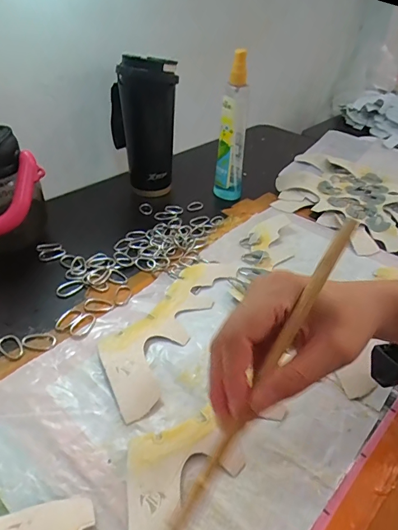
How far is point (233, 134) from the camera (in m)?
0.59
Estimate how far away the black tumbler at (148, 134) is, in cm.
62.3
